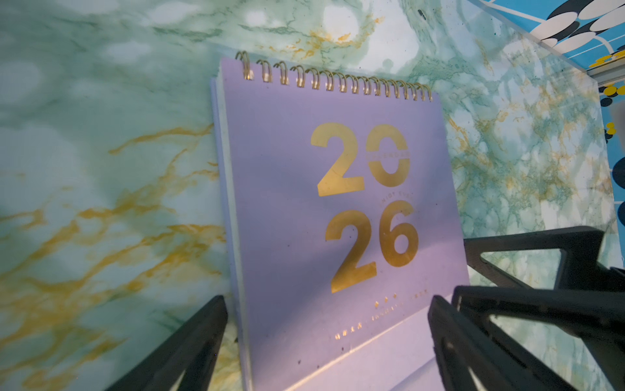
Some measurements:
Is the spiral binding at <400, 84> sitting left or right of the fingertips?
Right
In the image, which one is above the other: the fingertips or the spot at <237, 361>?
The fingertips
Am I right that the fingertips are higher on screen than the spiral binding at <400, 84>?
No
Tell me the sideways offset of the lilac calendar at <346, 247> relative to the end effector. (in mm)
13 mm right
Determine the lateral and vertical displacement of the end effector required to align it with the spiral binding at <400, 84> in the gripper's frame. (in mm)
55 mm right, 76 mm up
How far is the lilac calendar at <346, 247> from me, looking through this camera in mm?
118 mm
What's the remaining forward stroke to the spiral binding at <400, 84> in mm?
106 mm
